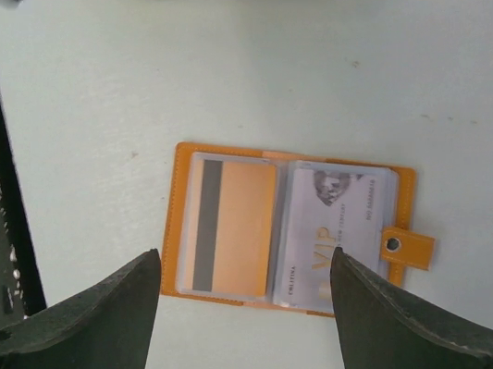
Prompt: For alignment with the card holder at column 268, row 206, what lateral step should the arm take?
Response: 1.5 cm to the right

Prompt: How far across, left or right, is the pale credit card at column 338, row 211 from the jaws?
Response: 5.9 cm to the right

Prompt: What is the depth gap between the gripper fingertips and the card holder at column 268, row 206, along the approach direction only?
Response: 8.6 cm

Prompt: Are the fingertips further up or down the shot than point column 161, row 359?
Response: up

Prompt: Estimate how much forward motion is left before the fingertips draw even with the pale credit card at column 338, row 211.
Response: 8.0 cm

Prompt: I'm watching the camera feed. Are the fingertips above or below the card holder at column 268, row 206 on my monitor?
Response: below

